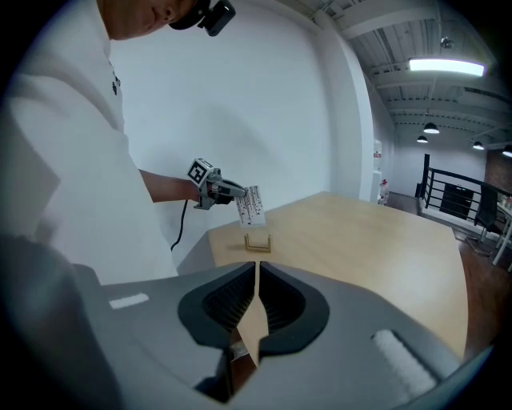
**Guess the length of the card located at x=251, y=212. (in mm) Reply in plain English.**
The longest measurement of the card located at x=251, y=212 is around 133 mm.

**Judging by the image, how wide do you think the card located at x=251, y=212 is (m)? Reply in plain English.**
The card located at x=251, y=212 measures 0.081 m across.

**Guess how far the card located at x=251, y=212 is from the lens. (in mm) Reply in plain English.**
The card located at x=251, y=212 is at a depth of 399 mm.

